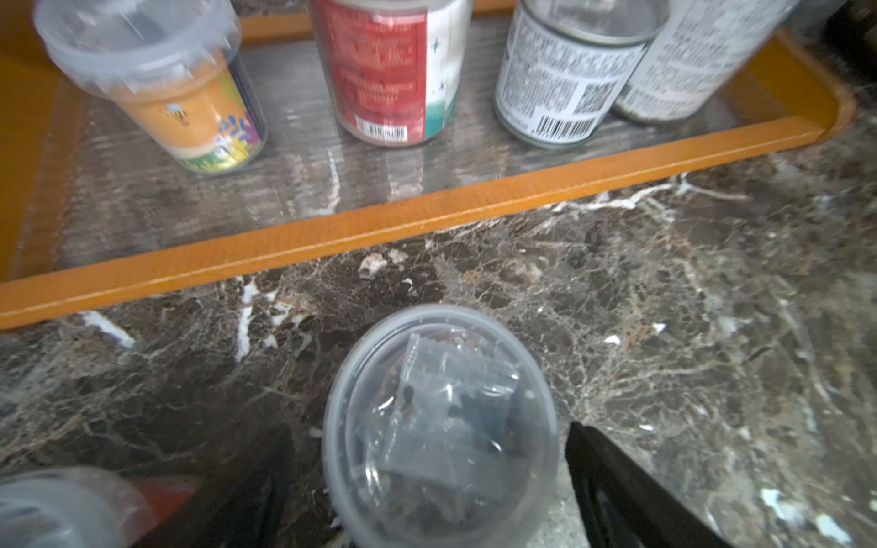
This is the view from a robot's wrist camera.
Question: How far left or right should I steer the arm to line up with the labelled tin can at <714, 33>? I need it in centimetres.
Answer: 14.6 cm right

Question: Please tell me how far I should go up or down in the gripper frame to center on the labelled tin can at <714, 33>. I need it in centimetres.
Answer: 11.7 cm up

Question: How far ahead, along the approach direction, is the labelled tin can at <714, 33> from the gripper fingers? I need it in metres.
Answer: approx. 0.129 m

